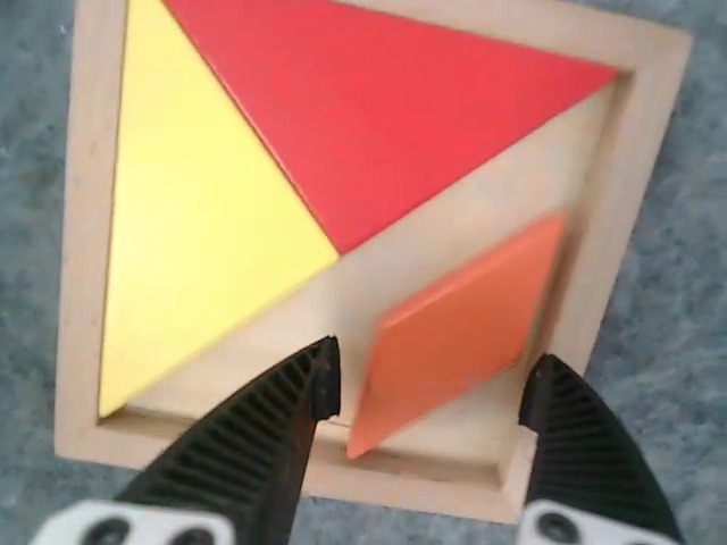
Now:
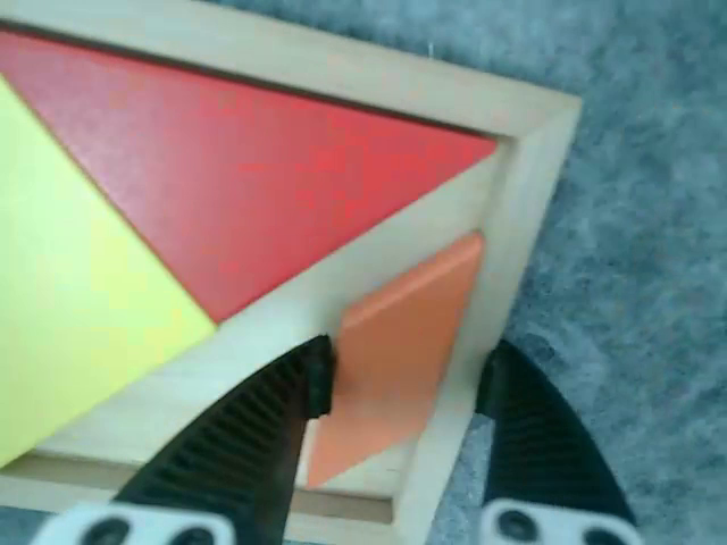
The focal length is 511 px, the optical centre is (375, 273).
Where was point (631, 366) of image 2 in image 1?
[662, 272]
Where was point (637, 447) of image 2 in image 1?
[683, 366]
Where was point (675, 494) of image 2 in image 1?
out of view
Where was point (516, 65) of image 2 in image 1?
out of view
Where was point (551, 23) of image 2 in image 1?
out of view
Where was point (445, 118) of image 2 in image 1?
[444, 20]
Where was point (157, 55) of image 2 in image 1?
out of view
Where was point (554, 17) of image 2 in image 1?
out of view
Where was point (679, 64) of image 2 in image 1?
out of view
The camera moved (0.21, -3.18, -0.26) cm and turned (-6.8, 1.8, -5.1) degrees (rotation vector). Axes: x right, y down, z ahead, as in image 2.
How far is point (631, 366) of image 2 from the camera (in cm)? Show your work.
In image 1: (662, 272)
Lens distortion: small
With the camera's turn undone = (662, 272) rotated by (6.8, -1.8, 5.1) degrees = (644, 236)
Shift in y = 236 - 366 = -130 px
Pixels from centre = 236 - 273 = -37 px
Depth = (focal length * move down - pixels from centre * move ahead) / shift = (511 * (-3.18) - (-37) * (-0.26)) / (-130) = (-1624.98 - 9.62) / (-130) = -1634.6 / (-130) = 12.6 cm
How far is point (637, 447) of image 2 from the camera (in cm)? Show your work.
In image 1: (683, 366)
Lens distortion: small
With the camera's turn undone = (683, 366) rotated by (6.8, -1.8, 5.1) degrees = (650, 329)
Shift in y = 329 - 447 = -118 px
Pixels from centre = 329 - 273 = 56 px
Depth = (focal length * move down - pixels from centre * move ahead) / shift = (511 * (-3.18) - 56 * (-0.26)) / (-118) = (-1624.98 - (-14.56)) / (-118) = -1610.42 / (-118) = 13.6 cm
